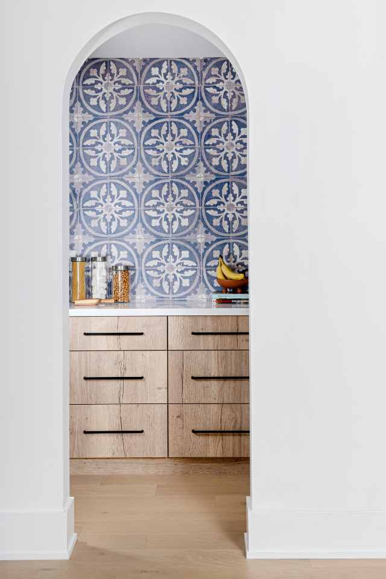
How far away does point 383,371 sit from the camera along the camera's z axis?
2.10m

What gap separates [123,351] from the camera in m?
2.94

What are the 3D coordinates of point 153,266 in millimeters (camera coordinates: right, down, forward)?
(-255, -146, 3551)

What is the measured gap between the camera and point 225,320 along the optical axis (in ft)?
9.64

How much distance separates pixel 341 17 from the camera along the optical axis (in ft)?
6.77

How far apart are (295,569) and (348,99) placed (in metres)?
1.74

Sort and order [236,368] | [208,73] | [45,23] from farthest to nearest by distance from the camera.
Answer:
[208,73] > [236,368] > [45,23]

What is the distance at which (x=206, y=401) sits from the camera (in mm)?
2926

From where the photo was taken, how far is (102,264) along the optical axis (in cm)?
346

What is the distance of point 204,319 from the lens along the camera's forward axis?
115 inches

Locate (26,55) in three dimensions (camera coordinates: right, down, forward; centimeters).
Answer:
(-63, -88, 207)

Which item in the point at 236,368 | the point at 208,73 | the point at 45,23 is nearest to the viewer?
the point at 45,23

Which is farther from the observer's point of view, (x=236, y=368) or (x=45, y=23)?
(x=236, y=368)

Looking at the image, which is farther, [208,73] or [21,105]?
[208,73]

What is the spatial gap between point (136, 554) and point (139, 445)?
84cm

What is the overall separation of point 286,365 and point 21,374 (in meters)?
1.01

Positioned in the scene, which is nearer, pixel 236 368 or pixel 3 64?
pixel 3 64

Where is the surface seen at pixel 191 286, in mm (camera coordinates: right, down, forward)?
(-10, -18, 3557)

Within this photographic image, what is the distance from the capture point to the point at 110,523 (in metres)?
2.38

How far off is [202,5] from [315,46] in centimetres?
45

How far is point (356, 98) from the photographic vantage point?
207 centimetres

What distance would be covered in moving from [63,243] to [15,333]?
385mm

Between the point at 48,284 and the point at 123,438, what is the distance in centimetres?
118
